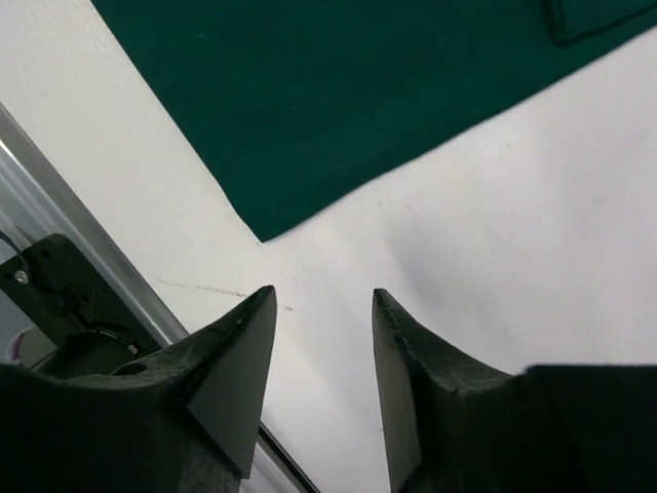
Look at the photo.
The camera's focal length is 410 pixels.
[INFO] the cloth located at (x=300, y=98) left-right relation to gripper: Left.
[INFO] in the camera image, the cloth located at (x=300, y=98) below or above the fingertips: Above.
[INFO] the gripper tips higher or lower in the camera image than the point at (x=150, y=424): Higher.
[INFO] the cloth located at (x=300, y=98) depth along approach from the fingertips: 130 mm.
